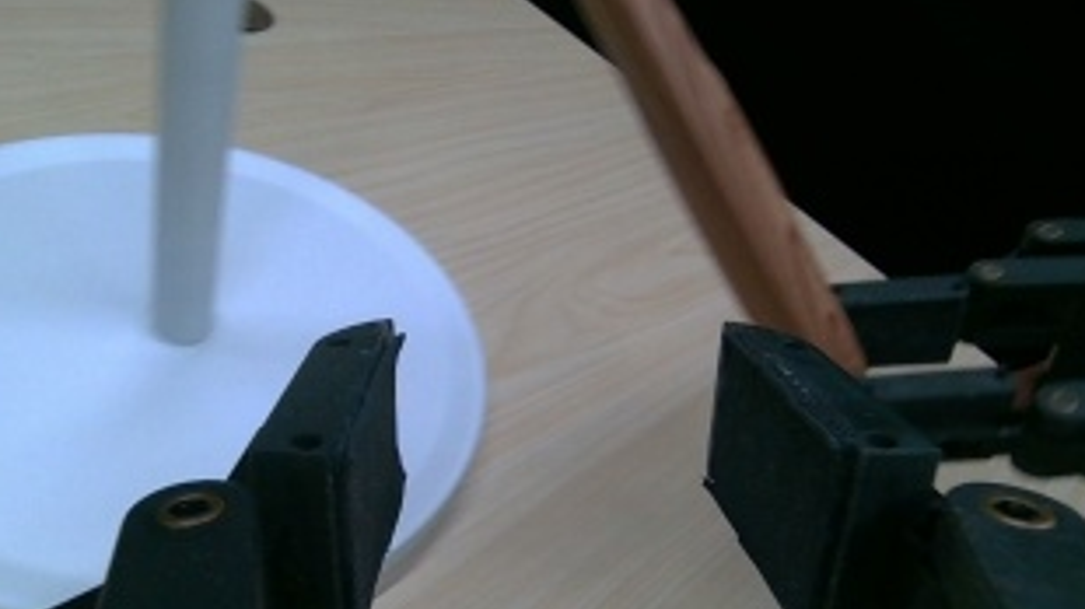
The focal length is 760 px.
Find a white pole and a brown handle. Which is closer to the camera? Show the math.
White pole: at (194, 201), depth ≈ 20.9 cm
Brown handle: at (789, 274), depth ≈ 15.3 cm
Depths: 15.3 < 20.9
Closer: brown handle
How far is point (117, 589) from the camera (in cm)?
6.2
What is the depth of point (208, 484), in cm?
7.5
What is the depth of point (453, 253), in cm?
33.9
